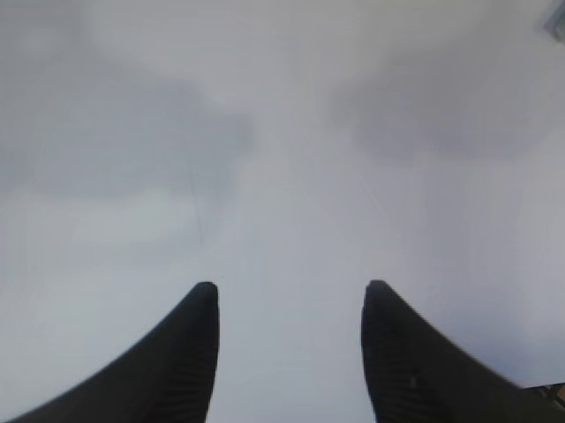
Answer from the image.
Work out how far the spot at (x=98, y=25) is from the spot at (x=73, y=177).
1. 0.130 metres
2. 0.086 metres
2
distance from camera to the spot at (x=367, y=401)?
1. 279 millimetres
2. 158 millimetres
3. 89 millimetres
1
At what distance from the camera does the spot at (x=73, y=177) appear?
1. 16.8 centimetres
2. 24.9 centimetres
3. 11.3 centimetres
2
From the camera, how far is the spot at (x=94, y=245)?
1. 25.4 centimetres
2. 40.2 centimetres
1
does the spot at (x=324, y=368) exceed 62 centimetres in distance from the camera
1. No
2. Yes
1
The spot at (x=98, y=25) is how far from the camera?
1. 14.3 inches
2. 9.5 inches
2
